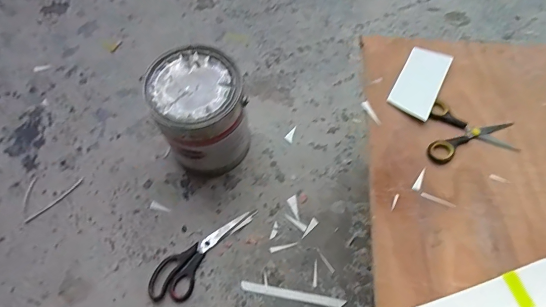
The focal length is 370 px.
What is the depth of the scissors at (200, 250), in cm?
68.5
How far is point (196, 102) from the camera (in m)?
0.614
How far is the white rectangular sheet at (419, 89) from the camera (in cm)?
54.6
